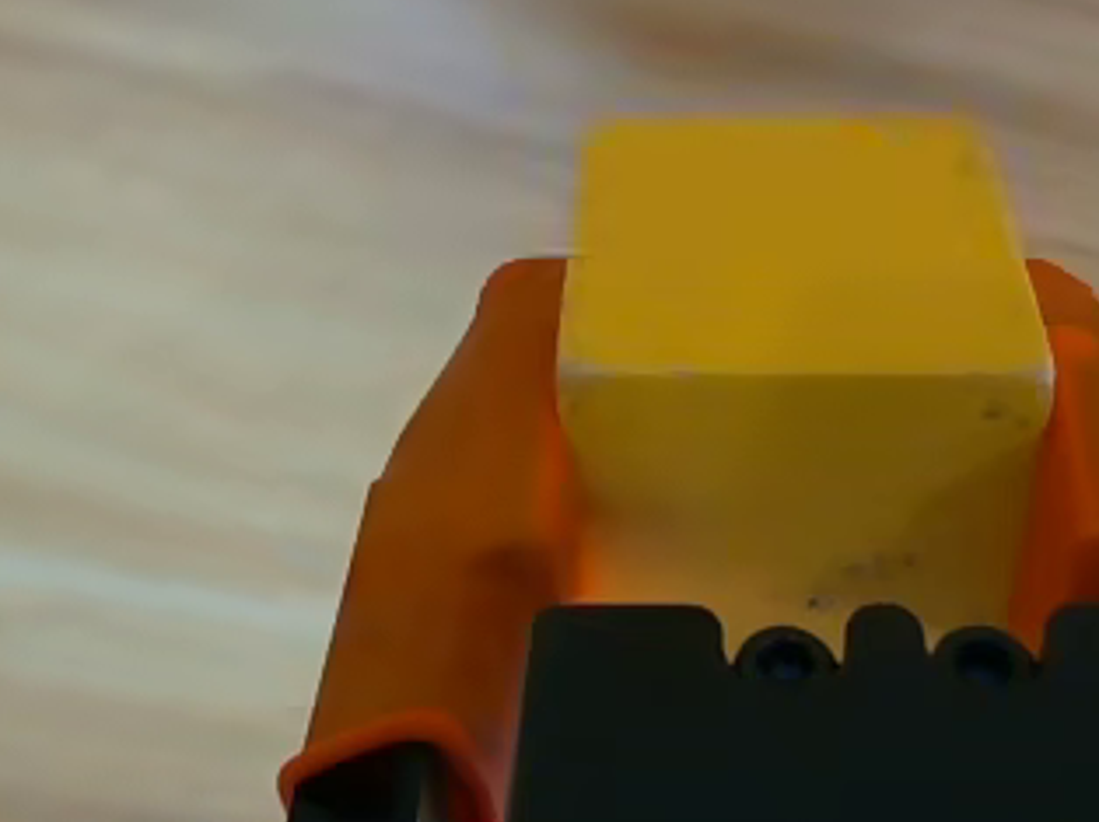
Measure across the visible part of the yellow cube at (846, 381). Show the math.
Actual size ~ 4.3 cm
Endpoints: (561, 381), (1055, 381)
Apparent size = 1055 - 561 = 494 px
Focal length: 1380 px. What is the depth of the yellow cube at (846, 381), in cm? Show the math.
Distance = focal length * actual size / apparent size = 1380 * 4.3 / 494 = 12.0 cm
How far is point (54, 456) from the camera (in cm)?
21.8
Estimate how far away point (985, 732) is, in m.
0.08
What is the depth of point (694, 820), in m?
0.07
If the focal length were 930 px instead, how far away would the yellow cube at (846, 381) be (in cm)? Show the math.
Distance = focal length * actual size / apparent size = 930 * 4.3 / 494 = 8.1 cm
